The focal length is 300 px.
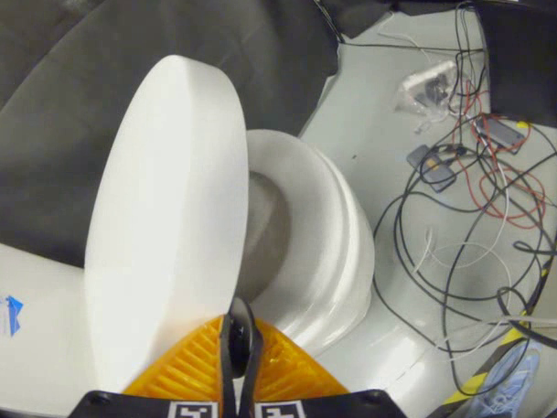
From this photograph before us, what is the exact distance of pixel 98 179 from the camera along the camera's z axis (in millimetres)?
605

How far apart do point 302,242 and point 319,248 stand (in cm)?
1.8

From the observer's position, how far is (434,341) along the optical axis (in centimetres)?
44.5

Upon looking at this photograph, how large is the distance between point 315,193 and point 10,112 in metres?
0.629

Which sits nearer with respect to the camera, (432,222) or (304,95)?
(432,222)

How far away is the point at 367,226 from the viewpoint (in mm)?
272

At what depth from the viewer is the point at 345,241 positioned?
0.242 meters

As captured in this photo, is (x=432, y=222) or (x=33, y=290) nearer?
(x=33, y=290)

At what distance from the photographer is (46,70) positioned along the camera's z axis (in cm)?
41.6

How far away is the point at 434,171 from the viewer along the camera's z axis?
592mm

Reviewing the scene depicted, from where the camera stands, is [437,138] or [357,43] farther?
[357,43]

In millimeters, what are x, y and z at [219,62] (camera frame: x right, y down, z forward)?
(-136, -422, 658)

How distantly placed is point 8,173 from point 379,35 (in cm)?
122.8

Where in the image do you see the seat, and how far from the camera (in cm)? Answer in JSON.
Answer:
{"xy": [320, 240], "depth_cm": 25.0}

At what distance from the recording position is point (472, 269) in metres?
0.472

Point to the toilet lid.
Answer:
[160,217]

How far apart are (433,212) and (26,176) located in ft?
2.856

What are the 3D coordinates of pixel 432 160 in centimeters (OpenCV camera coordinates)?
(34.8, -12.2, 60.4)

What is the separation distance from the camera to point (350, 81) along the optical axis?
83.7 centimetres
